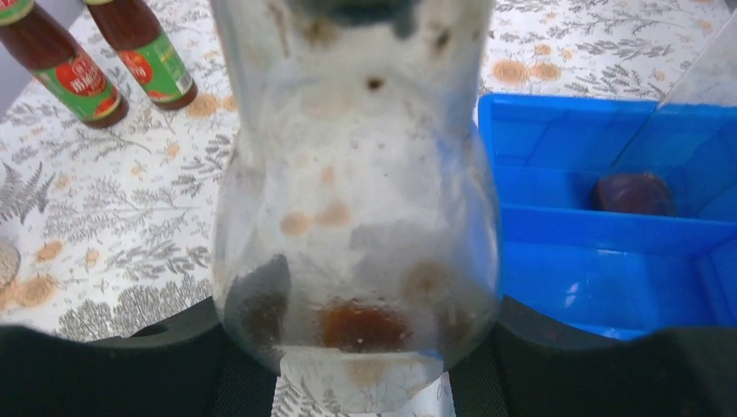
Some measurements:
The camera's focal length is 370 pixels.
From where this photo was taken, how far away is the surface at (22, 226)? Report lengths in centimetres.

The surface at (22, 226) has a depth from the camera of 36.2cm.

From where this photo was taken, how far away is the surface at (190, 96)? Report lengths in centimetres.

The surface at (190, 96) has a depth from the camera of 42.8cm.

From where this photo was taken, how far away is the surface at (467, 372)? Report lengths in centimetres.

The surface at (467, 372) has a depth from the camera of 9.4cm.

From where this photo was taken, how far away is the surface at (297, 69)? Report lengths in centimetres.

The surface at (297, 69) has a depth from the camera of 6.5cm.

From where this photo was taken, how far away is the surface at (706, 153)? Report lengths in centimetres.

The surface at (706, 153) has a depth from the camera of 27.5cm.

